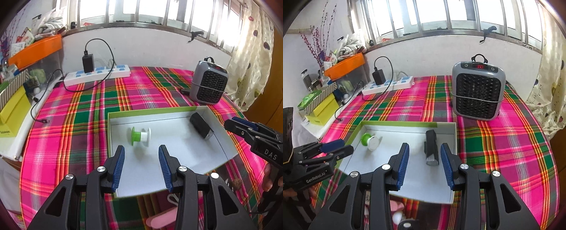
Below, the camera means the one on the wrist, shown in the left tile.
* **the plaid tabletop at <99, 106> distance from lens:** 25.5 centimeters
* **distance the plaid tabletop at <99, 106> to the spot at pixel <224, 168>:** 32.4 centimeters
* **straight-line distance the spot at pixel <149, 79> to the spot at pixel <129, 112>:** 22.2 centimeters
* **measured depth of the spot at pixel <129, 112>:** 20.4 centimeters
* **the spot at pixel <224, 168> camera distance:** 16.6 centimeters
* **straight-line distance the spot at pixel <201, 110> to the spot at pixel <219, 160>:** 13.1 centimeters
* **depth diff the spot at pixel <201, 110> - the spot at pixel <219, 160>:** 6.9 centimeters
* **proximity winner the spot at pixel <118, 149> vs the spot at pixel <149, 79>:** The spot at pixel <118, 149>
